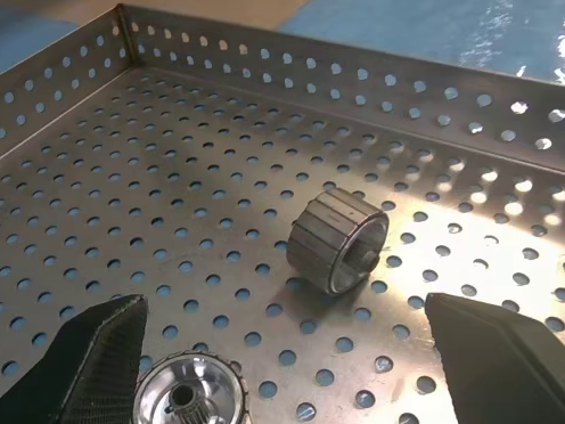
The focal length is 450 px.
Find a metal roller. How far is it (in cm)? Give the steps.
Position in the image: (338, 233)
Endpoints: (309, 278), (366, 202)
Size in the image = sqrt((366 - 309)**2 + (278 - 202)**2) = 95 px
Actual size ~ 3.7 cm
Depth = focal length * actual size / size in the image = 450 * 3.7 / 95 = 17.5 cm
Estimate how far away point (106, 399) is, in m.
0.076
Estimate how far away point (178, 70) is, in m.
0.333
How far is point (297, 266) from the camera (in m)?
0.181
